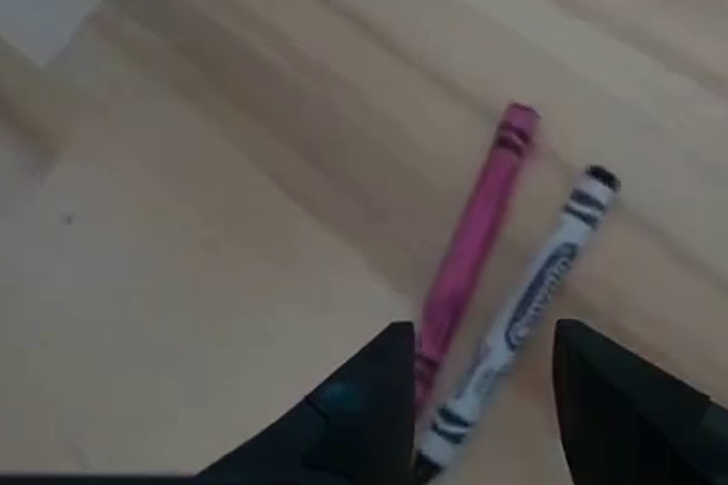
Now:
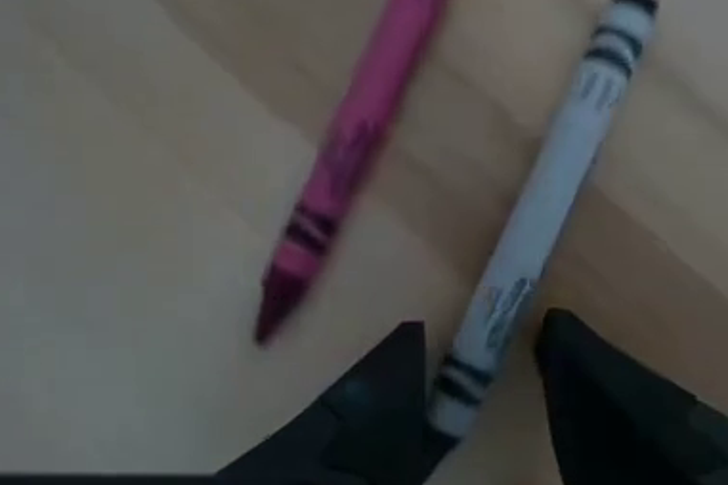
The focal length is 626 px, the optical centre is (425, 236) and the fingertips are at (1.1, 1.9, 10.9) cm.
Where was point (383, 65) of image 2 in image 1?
[465, 249]
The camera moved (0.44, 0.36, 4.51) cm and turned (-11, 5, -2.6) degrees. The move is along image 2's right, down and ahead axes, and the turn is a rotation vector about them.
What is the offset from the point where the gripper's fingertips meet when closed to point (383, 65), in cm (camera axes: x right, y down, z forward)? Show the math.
Same point in image 1: (465, 249)
Lens distortion: small
Corrected for the turn = (465, 249) rotated by (11, -5, 2.6) degrees = (412, 128)
Shift in y = 128 - 65 = 63 px
Pixels from centre = 128 - 236 = -108 px
Depth = (focal length * move down - pixels from centre * move ahead) / shift = (626 * 0.36 - (-108) * 4.51) / 63 = (225.36 - (-487.08)) / 63 = 712.44 / 63 = 11.3 cm
Right of the camera = (x - centre x) * depth / focal length = (383 - 425) * 11.3 / 626 = -0.8 cm
Down from the camera = (y - centre y) * depth / focal length = (65 - 236) * 11.3 / 626 = -3.1 cm
From the fingertips = (right, down, depth) - fingertips = (-0.8, -3.1, 11.3) - (1.1, 1.9, 10.9) = (-1.9, -5.0, 0.4) cm
Between the fingers? no
